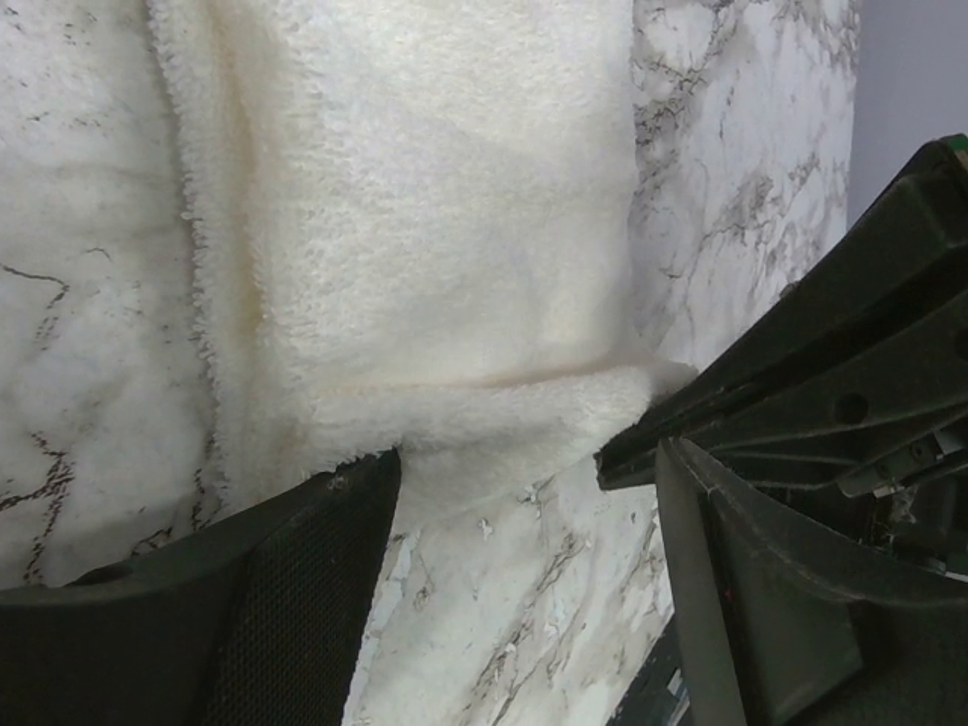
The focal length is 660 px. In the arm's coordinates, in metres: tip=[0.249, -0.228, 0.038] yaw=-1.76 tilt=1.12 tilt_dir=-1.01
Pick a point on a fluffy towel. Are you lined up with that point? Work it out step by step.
Fluffy towel: at (407, 127)
Going straight down, the gripper lands at: (478, 443)
Offset right in the image: about -0.015 m
Offset up in the image: about 0.069 m
Image right, in the arm's axes = (cos(yaw), sin(yaw)) = (cos(-1.76), sin(-1.76)) = (-0.188, -0.982)
Image up, in the arm's axes = (-sin(yaw), cos(yaw)) = (0.982, -0.188)
Move = offset right * image right + offset up * image up = -0.015 * (-0.188, -0.982) + 0.069 * (0.982, -0.188) = (0.071, 0.002) m
New position = tip + move = (0.249, -0.228) + (0.071, 0.002) = (0.320, -0.226) m
Distance to move = sqrt(0.071^2 + 0.002^2) = 0.071 m
Lined up (within 0.02 m)? 0.071 >= 0.02, so no
